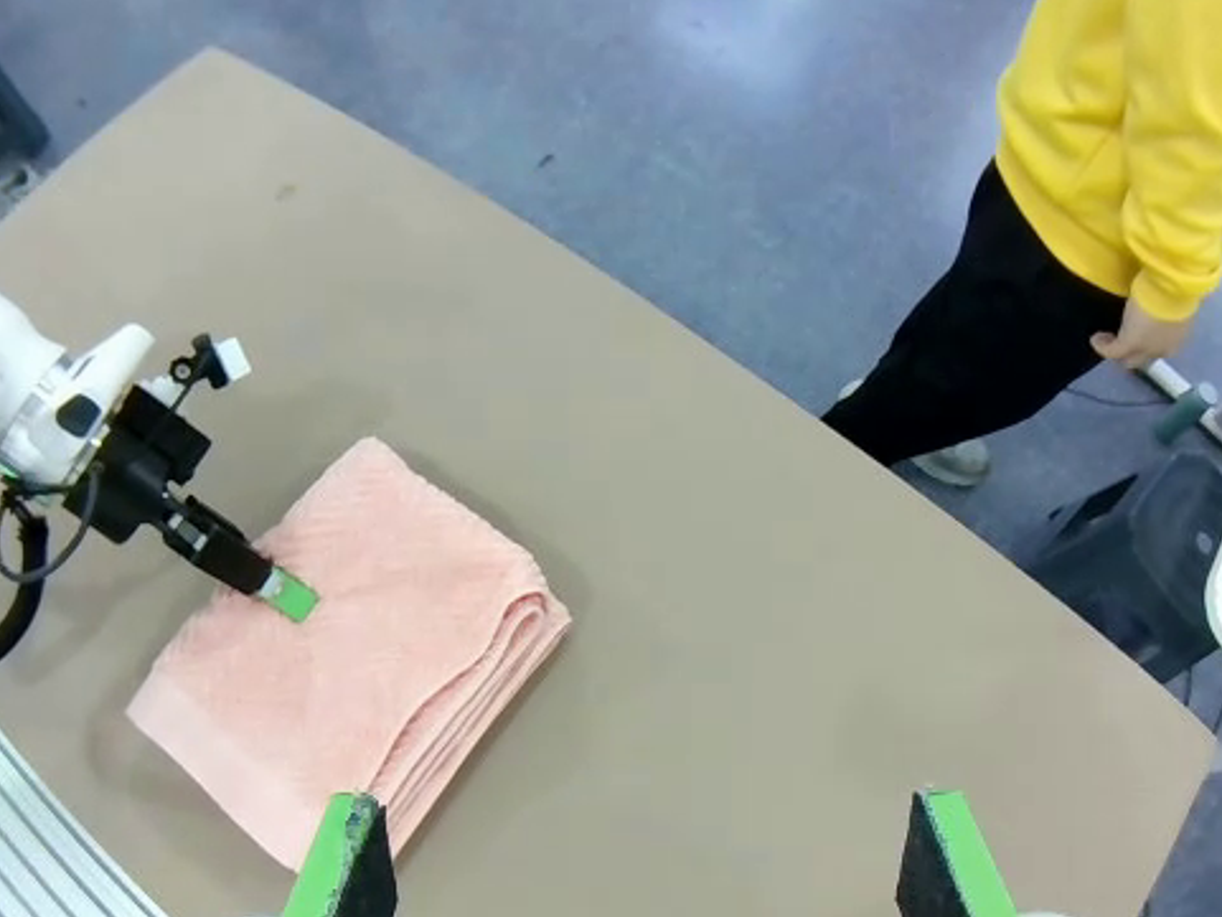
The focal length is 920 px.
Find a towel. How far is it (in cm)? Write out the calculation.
Position in the image: (374, 694)
Edge pixels: (231, 813), (471, 513)
Apparent size = √((471 - 231)² + (813 - 513)²) = 384 px
Real size ≈ 25.5 cm
Distance from the camera = focal length × real size / apparent size = 920 × 25.5 / 384 = 61.1 cm
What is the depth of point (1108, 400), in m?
1.776
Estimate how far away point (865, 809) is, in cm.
62.5
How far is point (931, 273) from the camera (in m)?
1.830
